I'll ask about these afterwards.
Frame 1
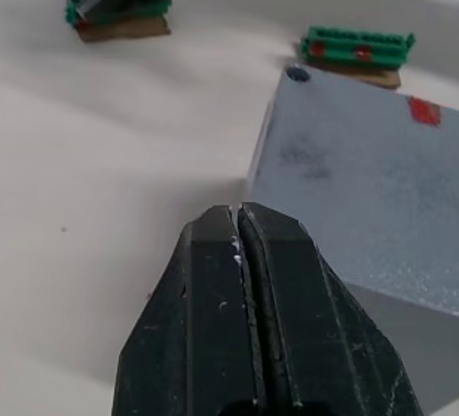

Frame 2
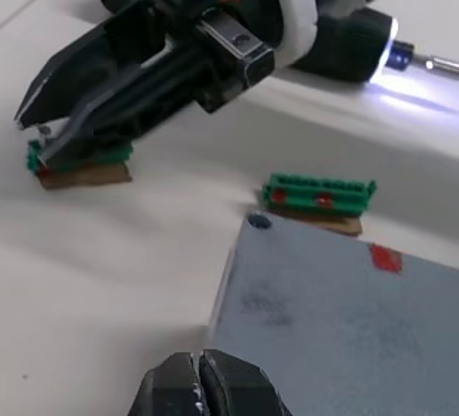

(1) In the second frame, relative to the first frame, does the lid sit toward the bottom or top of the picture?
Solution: bottom
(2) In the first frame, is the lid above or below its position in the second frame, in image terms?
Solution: above
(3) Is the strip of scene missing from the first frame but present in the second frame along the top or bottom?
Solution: top
